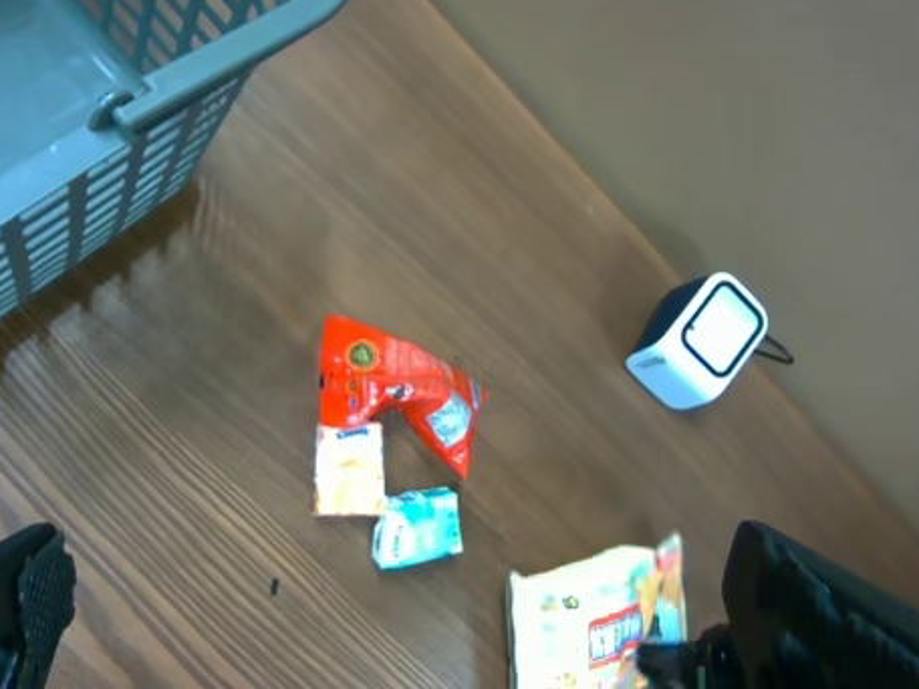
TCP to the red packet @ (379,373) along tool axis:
39 centimeters
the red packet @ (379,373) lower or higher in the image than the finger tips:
higher
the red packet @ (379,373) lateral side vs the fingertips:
left
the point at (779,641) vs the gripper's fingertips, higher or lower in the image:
lower
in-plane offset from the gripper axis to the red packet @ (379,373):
left 2 centimeters, down 19 centimeters
